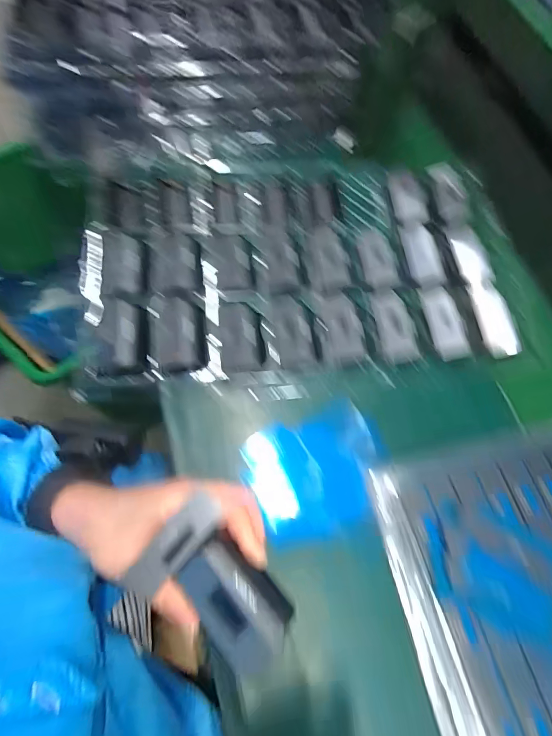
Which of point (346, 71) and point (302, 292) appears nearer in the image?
point (302, 292)

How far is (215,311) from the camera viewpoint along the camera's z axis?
15.68 inches

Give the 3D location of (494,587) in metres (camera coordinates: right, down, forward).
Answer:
(0.177, 0.177, 0.302)

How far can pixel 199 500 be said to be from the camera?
9.72 inches

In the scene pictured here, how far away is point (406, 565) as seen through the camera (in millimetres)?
321

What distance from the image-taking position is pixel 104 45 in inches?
15.49

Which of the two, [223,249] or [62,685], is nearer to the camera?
[62,685]

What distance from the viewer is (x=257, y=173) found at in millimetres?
479

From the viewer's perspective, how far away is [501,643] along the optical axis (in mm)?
290

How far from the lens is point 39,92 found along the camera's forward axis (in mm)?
422

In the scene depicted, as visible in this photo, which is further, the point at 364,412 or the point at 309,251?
the point at 309,251

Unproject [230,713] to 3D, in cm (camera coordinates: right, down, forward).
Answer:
(-4.0, 30.4, 32.9)

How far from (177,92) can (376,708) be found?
65.8 cm

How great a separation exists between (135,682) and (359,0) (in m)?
0.85

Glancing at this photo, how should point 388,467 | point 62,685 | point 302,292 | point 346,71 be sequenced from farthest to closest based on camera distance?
1. point 346,71
2. point 302,292
3. point 388,467
4. point 62,685

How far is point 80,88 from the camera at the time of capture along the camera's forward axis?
0.42m

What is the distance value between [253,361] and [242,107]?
0.32m

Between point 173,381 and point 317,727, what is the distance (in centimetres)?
33.0

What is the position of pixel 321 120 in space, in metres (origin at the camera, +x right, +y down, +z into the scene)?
(0.061, -0.330, 0.499)

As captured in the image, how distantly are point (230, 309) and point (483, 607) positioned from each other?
0.35m

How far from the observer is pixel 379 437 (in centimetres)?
37.0

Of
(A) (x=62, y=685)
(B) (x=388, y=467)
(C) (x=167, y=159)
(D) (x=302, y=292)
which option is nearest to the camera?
(A) (x=62, y=685)

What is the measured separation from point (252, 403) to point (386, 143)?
431 mm
